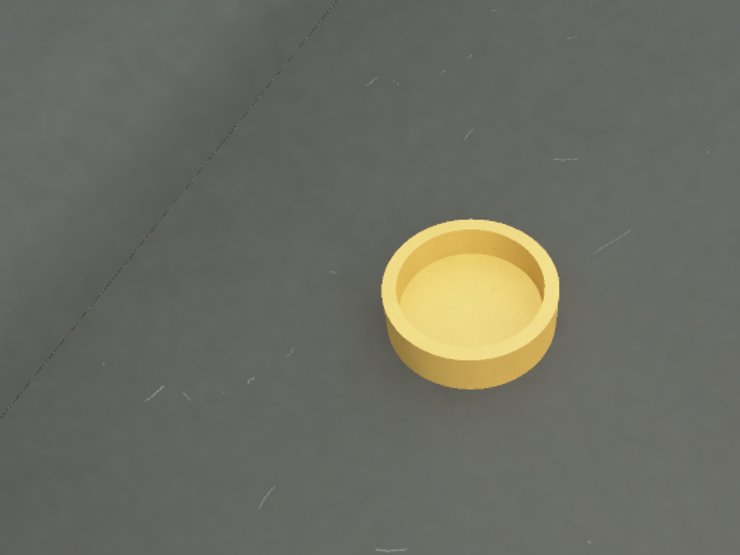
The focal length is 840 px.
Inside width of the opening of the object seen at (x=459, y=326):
48 mm
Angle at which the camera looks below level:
51°
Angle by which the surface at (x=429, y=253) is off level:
90°
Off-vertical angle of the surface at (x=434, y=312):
90°
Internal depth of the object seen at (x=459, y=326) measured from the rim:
13 mm
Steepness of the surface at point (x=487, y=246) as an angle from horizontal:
89°
